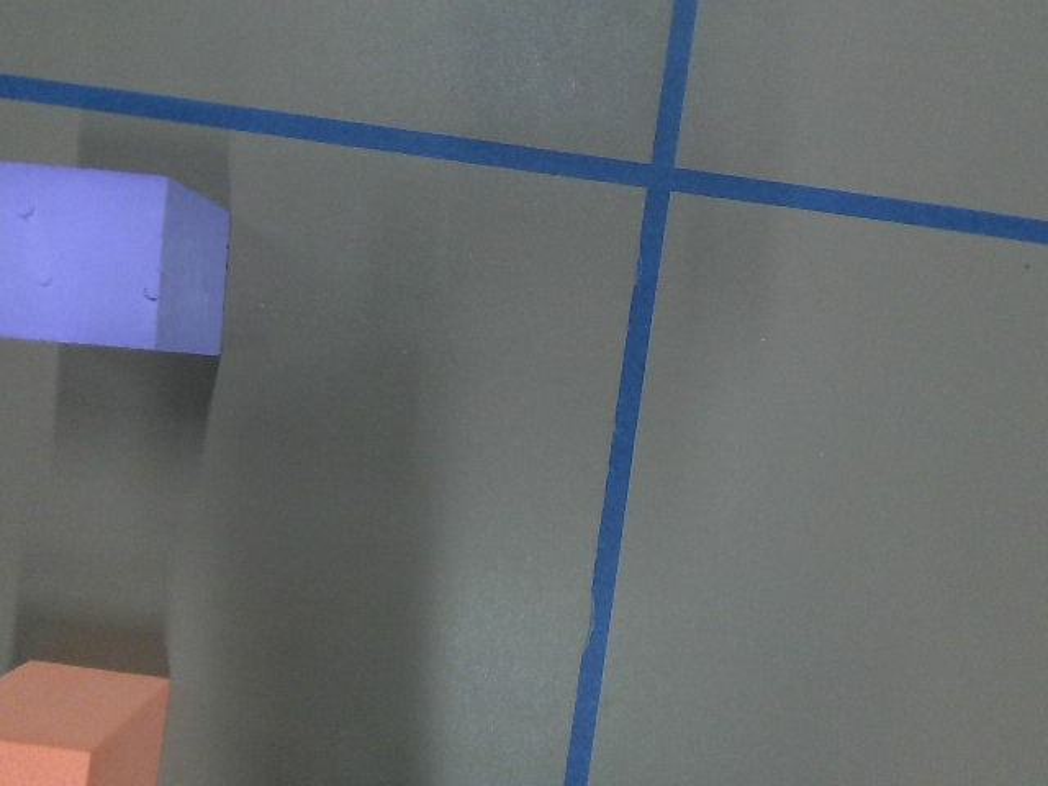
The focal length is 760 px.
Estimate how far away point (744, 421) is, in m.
0.327
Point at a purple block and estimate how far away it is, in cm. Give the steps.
Location: (110, 254)
Endpoints: (102, 344), (117, 173)
Apparent size = √((117 - 102)² + (344 - 173)²) = 172 px
Real size ≈ 5.9 cm
Depth = focal length × real size / apparent size = 760 × 5.9 / 172 = 26.1 cm
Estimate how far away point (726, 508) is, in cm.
32.8
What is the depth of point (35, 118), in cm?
31.5
